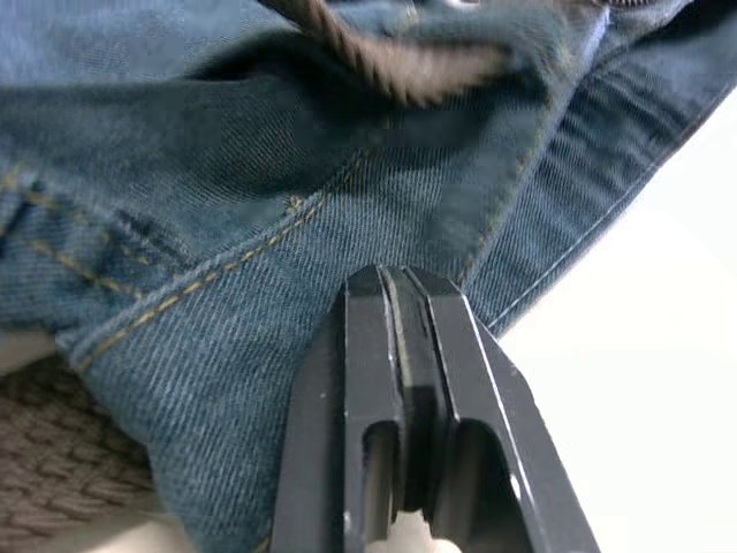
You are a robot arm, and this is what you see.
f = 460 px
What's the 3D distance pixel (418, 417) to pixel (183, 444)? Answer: 3.5 cm
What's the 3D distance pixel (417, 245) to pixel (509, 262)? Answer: 2.3 cm
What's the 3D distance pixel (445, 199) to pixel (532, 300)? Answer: 3.3 cm
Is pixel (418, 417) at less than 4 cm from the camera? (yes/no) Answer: No
